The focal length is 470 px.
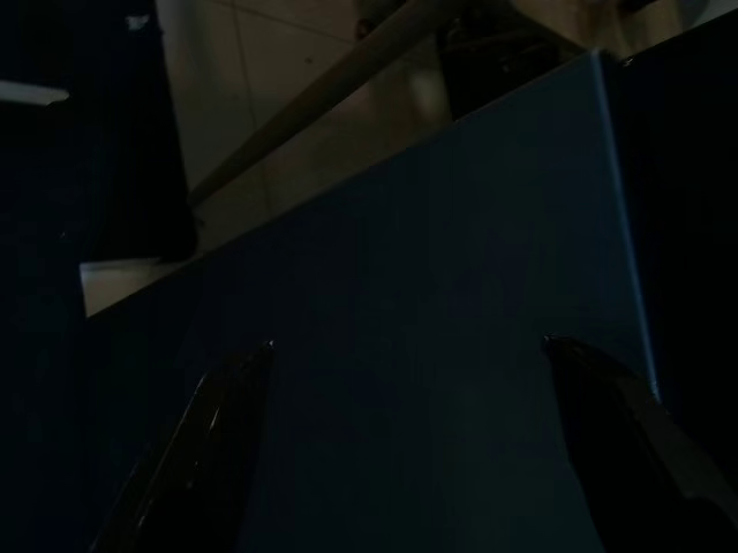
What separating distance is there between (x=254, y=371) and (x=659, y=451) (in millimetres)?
72

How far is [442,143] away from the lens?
0.173 m

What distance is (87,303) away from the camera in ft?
2.614

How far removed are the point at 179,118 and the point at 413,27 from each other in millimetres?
692

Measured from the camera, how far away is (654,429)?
71mm

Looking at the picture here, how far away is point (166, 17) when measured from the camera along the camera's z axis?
1.051 meters

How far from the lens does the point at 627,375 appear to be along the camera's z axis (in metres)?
0.082

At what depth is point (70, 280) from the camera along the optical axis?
2.574ft

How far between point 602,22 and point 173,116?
839 mm

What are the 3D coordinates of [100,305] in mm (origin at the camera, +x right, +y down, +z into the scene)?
(-470, 64, 812)

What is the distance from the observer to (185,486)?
0.213 feet

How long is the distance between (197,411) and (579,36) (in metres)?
0.506

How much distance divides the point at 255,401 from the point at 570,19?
48.7 cm

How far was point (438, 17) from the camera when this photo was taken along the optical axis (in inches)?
19.80

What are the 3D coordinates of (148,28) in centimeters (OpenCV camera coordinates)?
(-47.0, -51.4, 98.8)

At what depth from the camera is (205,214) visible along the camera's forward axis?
1.018m

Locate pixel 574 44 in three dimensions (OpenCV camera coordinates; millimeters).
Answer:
(198, -217, 447)

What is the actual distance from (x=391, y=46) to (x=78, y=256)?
635mm
